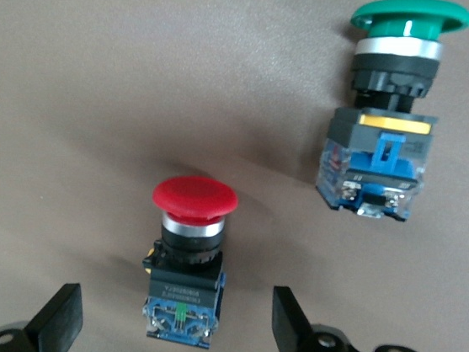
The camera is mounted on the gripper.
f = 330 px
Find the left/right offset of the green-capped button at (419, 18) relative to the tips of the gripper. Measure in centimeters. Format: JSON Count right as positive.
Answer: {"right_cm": 8.6}
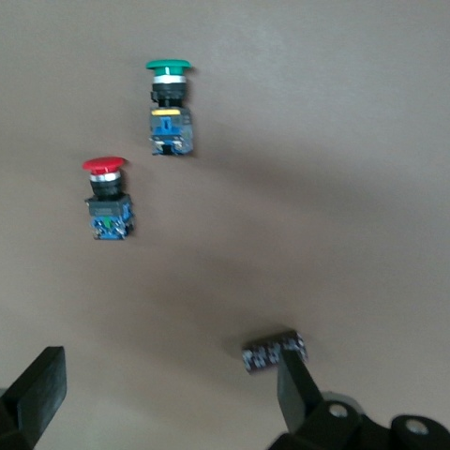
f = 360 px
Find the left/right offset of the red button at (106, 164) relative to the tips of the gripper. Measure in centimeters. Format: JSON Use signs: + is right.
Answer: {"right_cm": -7.3}
